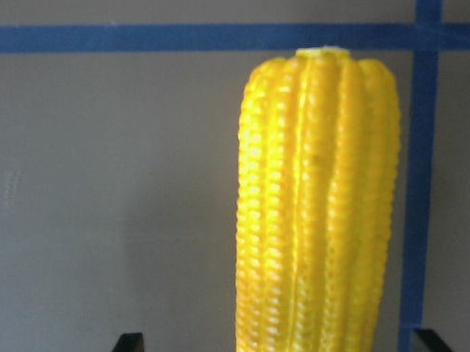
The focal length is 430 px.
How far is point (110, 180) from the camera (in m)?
0.179
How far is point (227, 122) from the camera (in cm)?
17.6
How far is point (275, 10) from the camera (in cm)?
16.8
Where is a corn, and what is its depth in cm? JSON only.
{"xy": [318, 123], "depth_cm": 13.0}
